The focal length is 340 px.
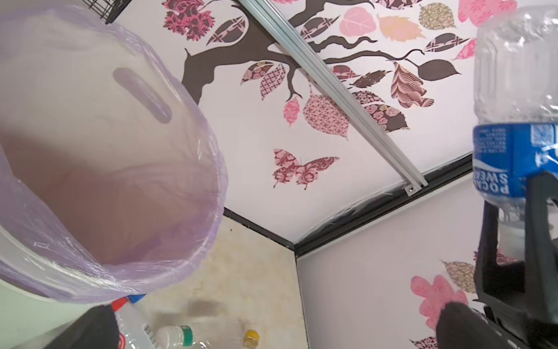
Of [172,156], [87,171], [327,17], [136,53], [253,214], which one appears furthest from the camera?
[253,214]

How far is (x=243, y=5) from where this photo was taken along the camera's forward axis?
1.600ft

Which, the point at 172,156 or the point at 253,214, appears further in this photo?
the point at 253,214

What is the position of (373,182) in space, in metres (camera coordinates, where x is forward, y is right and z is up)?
(0.965, 0.266, -0.016)

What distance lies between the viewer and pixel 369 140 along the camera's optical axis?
775 millimetres

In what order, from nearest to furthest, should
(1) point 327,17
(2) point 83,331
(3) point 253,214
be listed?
(2) point 83,331, (1) point 327,17, (3) point 253,214

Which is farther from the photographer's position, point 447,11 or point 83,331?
point 447,11

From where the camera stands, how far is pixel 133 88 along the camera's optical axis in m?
0.426

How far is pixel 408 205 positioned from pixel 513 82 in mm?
768

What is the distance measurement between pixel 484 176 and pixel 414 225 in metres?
0.728

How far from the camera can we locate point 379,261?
0.960 m

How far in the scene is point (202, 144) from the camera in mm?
427

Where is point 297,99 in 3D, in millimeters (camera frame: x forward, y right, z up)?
(701, 40, 150)

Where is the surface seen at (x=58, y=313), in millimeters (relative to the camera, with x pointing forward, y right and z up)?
(309, -192, -112)

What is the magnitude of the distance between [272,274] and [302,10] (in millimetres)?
643

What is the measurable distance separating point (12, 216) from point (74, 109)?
25.0 centimetres

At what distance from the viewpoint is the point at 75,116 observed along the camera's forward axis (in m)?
0.436

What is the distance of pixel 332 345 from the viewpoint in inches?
37.89

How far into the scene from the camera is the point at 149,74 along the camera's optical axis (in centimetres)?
41.4

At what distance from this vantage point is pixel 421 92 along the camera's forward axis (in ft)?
2.336

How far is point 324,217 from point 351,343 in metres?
0.320

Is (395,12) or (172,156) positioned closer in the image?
(172,156)

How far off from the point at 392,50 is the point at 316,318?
72.6 centimetres
